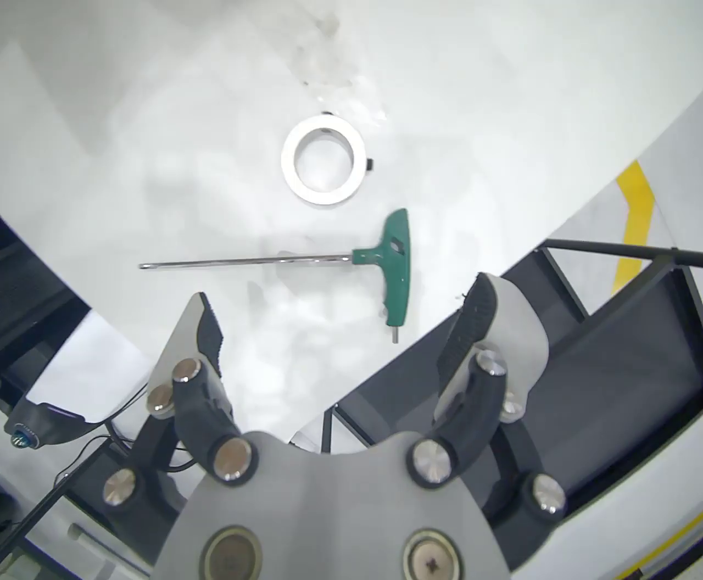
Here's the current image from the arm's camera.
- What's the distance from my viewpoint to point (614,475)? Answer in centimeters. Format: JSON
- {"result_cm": 47.7}
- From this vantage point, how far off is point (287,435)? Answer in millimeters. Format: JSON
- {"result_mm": 219}
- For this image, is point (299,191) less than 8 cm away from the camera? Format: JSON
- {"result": false}
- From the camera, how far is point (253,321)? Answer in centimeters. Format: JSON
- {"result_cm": 19.3}
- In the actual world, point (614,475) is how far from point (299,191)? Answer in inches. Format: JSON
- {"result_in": 32.2}
